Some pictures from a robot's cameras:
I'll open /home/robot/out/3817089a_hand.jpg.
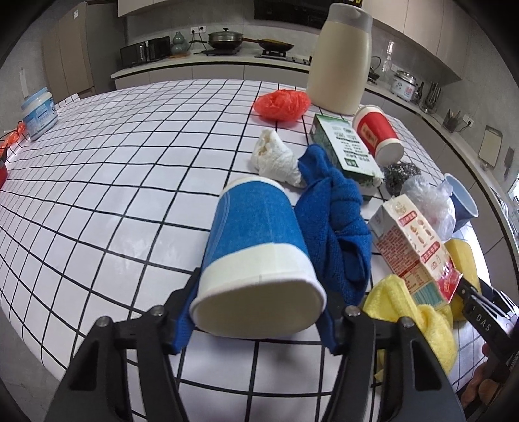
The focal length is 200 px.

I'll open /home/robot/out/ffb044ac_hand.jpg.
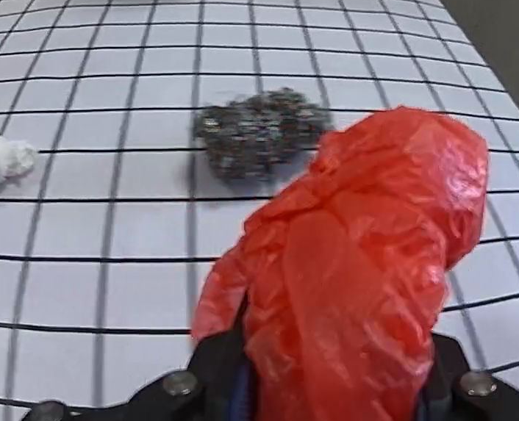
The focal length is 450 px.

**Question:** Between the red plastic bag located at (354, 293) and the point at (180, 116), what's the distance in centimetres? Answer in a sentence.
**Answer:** I'd say 23 cm.

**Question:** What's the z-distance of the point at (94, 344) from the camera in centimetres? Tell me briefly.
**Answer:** Around 20 cm.

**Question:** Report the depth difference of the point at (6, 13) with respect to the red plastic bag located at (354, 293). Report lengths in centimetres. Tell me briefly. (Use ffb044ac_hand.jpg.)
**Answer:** Around 29 cm deeper.

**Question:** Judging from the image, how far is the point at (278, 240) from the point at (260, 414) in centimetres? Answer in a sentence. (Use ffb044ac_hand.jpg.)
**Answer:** It's about 4 cm.

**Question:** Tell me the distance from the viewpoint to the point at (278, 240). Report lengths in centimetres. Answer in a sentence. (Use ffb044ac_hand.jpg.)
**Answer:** I'd say 10 cm.

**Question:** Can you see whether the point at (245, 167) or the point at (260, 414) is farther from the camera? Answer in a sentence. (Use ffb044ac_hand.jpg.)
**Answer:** It's the point at (245, 167).

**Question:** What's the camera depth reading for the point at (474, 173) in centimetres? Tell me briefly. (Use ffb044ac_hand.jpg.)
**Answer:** Close to 10 cm.

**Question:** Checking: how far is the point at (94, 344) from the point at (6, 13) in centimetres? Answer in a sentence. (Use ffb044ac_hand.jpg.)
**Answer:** They're about 36 cm apart.

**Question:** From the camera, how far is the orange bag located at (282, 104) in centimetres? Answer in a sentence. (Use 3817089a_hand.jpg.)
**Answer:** It's 25 cm away.

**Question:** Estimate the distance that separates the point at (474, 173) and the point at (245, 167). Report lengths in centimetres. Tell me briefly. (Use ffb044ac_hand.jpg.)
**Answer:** ~15 cm

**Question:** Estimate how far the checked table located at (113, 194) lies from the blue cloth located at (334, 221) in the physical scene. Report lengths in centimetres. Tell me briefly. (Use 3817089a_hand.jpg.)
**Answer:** Close to 21 cm.

